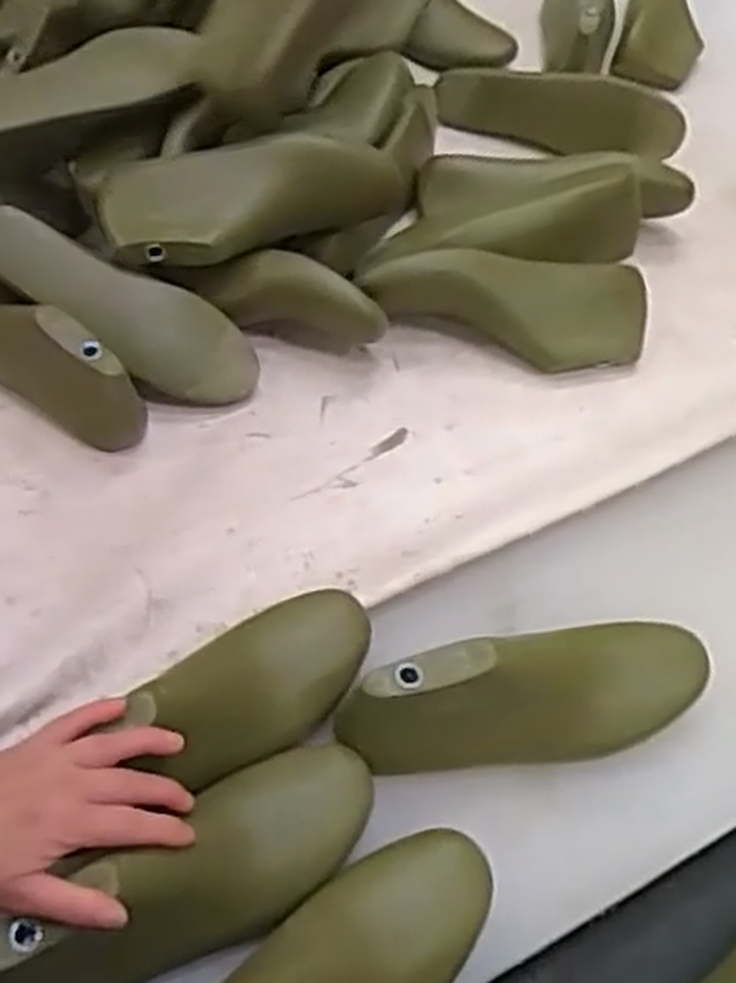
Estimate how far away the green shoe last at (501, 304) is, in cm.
85.4
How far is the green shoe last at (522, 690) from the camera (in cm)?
62.9
